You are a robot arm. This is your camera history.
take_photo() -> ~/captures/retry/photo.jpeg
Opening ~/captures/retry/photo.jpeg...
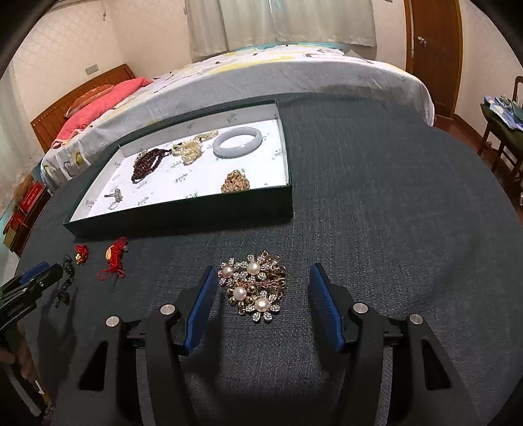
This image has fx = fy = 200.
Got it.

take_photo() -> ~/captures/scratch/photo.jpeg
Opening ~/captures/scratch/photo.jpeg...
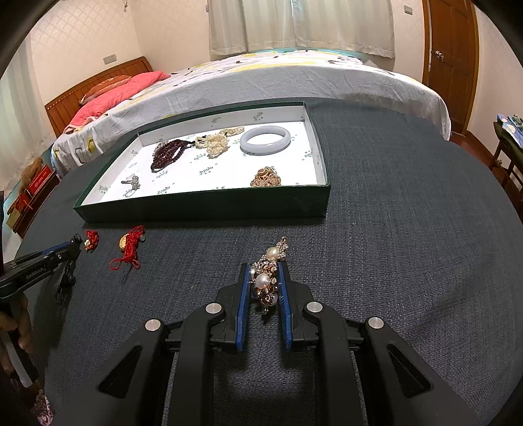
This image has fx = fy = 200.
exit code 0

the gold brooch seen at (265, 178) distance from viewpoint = 19.1 cm.
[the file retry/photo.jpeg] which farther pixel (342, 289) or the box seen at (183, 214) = The box seen at (183, 214).
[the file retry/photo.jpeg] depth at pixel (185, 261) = 15.9 cm.
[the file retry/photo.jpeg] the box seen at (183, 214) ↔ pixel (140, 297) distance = 8.5 cm.
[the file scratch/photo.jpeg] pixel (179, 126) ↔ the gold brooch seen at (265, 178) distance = 23.4 cm.
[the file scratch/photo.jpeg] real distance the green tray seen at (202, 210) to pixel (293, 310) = 12.2 cm.
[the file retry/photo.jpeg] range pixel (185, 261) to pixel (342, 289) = 12.7 cm.
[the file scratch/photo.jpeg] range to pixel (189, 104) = 49.1 cm.
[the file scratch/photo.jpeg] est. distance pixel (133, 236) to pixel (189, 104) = 48.9 cm.
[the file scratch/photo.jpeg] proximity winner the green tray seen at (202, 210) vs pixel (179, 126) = The green tray seen at (202, 210).
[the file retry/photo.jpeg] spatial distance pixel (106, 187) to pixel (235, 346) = 34.2 cm.
